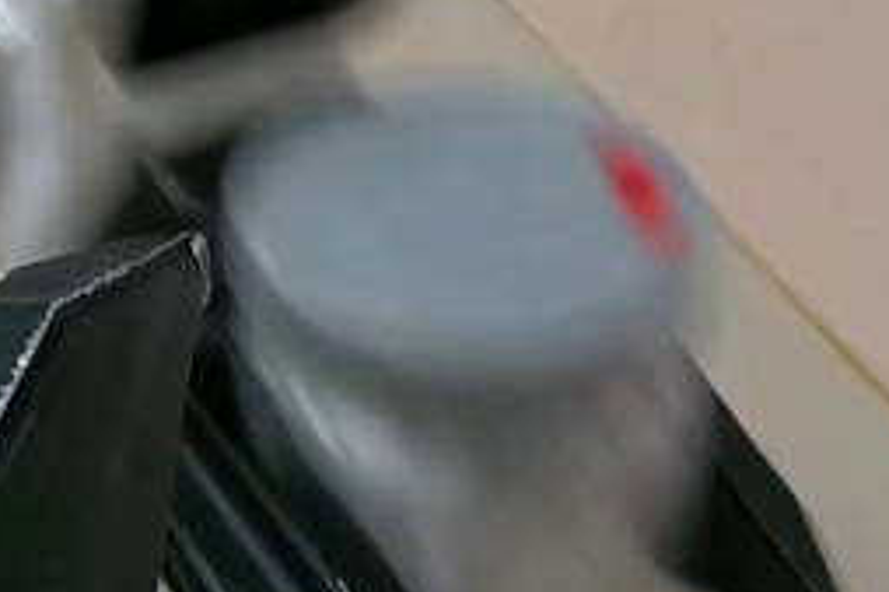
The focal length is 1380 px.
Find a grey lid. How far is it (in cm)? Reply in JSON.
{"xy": [484, 236], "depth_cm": 14.0}
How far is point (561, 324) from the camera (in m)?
0.13
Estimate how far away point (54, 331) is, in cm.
7.4
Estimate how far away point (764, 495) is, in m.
0.16
